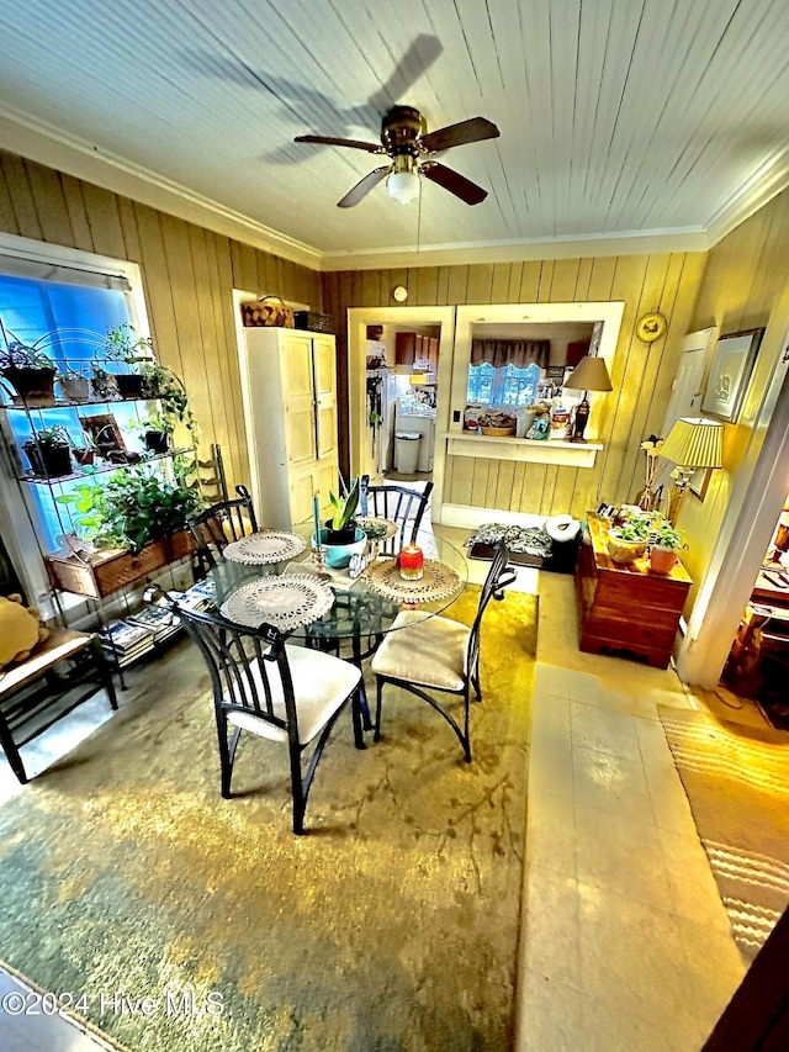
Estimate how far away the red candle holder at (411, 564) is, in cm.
193.3
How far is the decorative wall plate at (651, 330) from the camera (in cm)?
340.2
